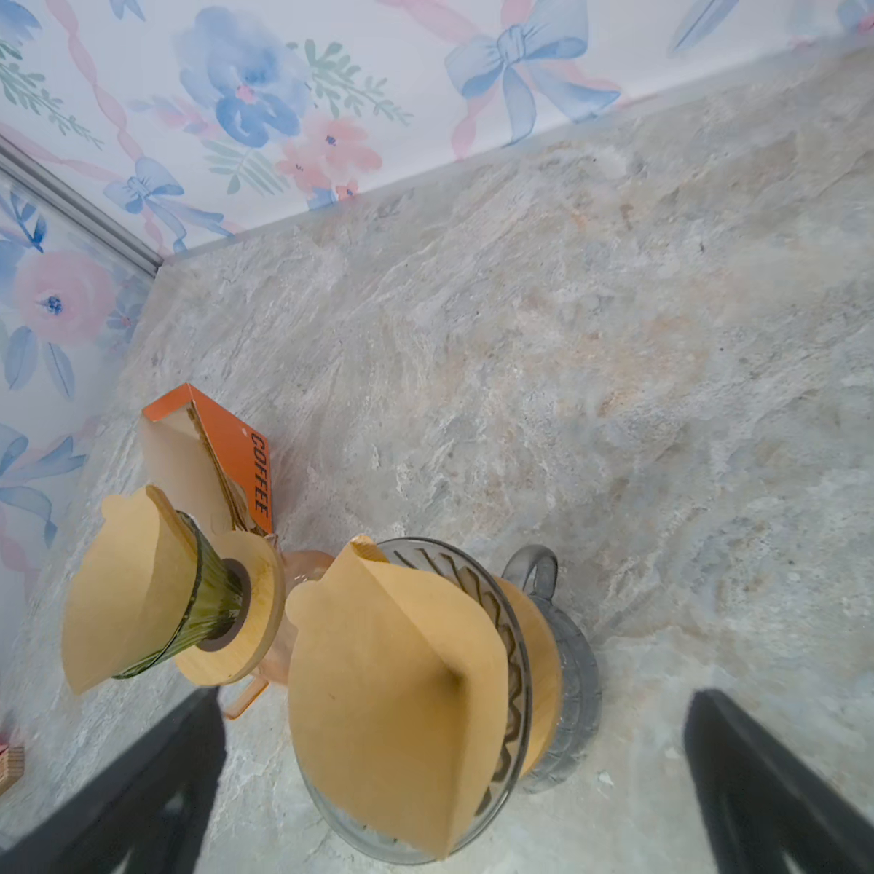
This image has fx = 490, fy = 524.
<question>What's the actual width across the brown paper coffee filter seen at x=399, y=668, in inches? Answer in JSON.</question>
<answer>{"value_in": 3.7}</answer>
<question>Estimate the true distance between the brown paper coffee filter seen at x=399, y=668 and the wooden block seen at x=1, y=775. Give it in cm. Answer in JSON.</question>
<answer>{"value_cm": 58.3}</answer>
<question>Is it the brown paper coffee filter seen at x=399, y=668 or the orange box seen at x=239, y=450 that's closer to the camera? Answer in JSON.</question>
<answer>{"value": "brown paper coffee filter"}</answer>
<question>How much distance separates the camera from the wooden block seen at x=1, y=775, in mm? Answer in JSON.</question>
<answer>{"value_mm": 521}</answer>
